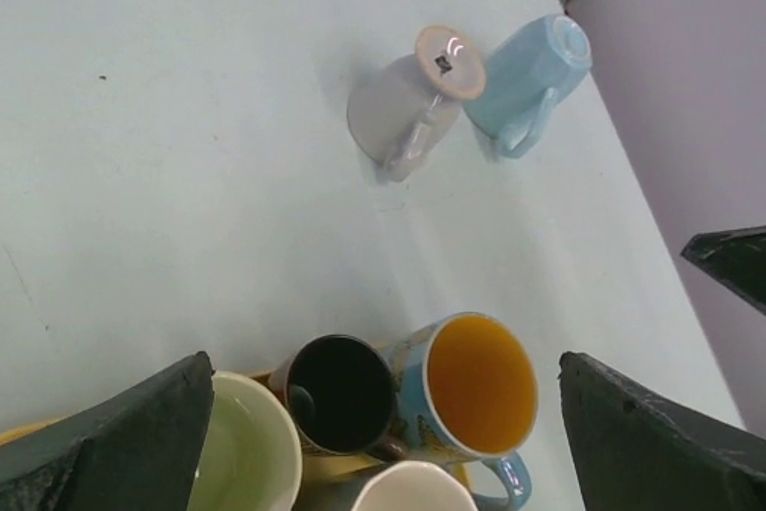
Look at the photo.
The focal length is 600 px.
If the grey mug at (401, 114) and the light blue mug at (535, 70) traded places in a tray, with the light blue mug at (535, 70) moving to where the grey mug at (401, 114) is, which way in the image would the light blue mug at (535, 70) move, left or right?
=> left
Which half of the photo would a careless crop have to discard to lose the light blue mug at (535, 70), right or left?
=> right
